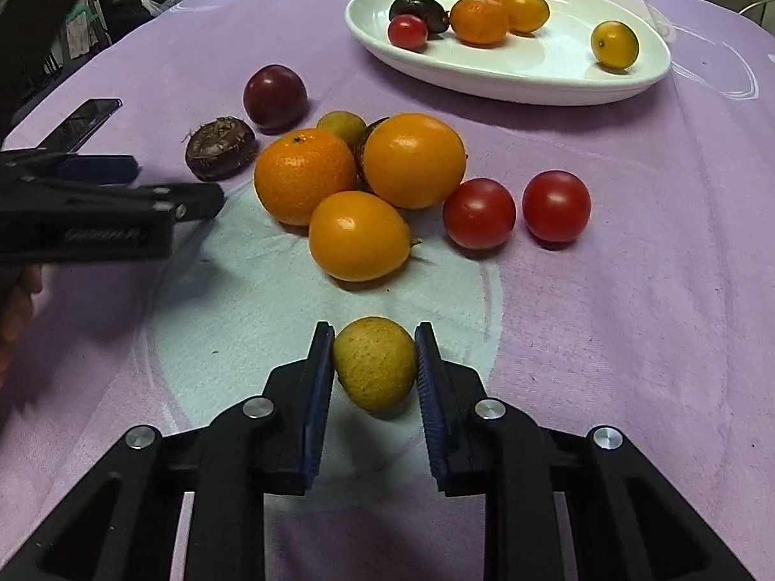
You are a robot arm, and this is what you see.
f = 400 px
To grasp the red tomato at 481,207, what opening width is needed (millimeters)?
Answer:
28mm
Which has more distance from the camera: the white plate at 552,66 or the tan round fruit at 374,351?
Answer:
the white plate
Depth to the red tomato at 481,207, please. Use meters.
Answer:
0.144m
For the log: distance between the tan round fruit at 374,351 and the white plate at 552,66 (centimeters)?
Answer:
24.1cm
